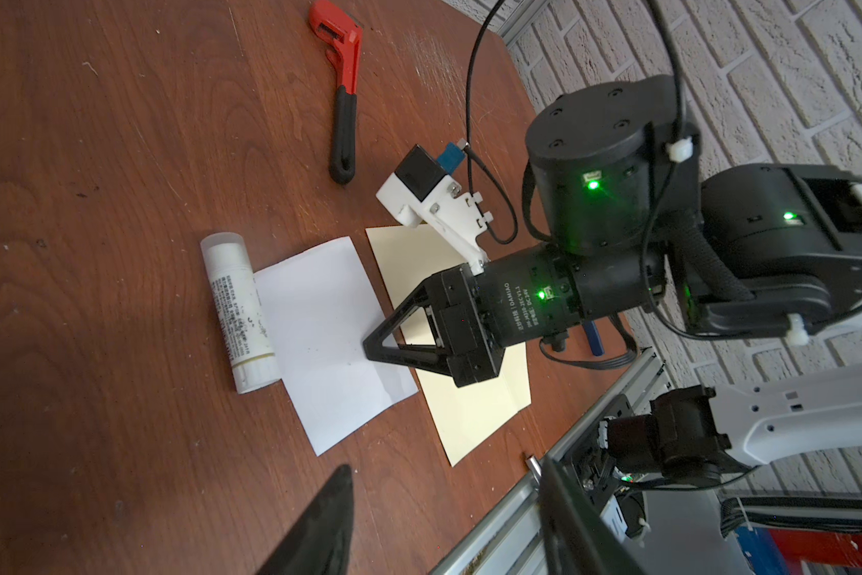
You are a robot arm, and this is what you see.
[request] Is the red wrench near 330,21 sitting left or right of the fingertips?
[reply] left
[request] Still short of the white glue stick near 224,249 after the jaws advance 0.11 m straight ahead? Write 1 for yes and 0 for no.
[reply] 1
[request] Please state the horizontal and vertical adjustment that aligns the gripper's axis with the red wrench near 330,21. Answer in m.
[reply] 0.126 m to the left and 0.157 m up
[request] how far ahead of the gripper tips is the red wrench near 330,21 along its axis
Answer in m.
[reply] 0.402 m
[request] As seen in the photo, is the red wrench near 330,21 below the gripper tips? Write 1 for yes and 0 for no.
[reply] 0
